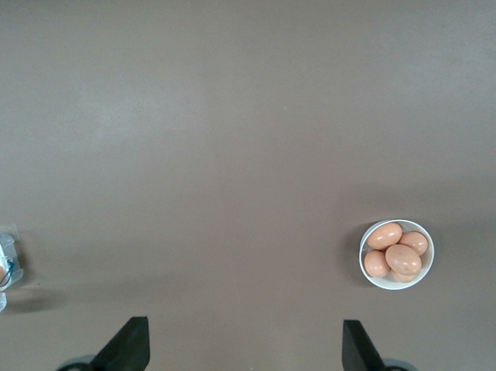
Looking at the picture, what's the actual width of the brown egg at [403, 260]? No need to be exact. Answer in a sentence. From the image, the width of the brown egg at [403, 260] is estimated at 5 cm.
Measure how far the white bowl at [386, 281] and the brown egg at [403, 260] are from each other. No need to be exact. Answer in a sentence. The Euclidean distance from the white bowl at [386, 281] to the brown egg at [403, 260] measures 7 cm.
